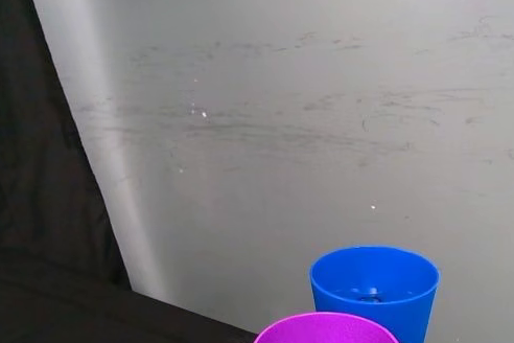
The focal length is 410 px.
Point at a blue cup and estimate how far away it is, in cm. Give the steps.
Position in the image: (386, 286)
Endpoints: (322, 256), (430, 316)
Size in the image = sqrt((430 - 322)^2 + (316 - 256)^2) = 124 px
Physical size: about 6.2 cm
Distance from the camera = focal length * physical size / size in the image = 410 * 6.2 / 124 = 20.5 cm
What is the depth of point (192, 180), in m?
0.82
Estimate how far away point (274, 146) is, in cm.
69.2
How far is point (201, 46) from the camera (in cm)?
68.7
